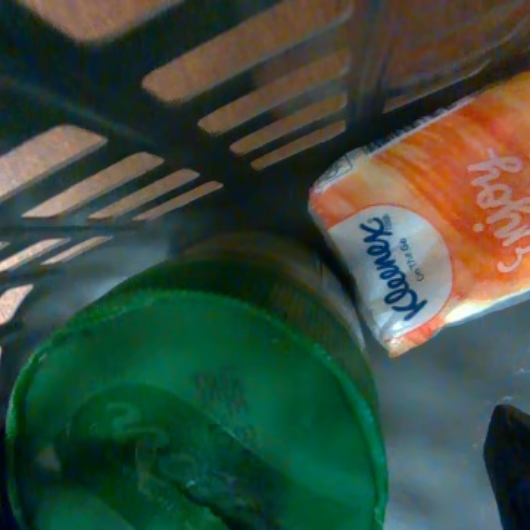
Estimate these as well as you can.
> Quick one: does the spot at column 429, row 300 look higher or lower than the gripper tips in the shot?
Higher.
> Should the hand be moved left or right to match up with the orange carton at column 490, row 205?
Right.
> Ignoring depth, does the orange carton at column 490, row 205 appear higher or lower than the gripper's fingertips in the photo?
Higher.
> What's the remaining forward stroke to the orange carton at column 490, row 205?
40 mm.
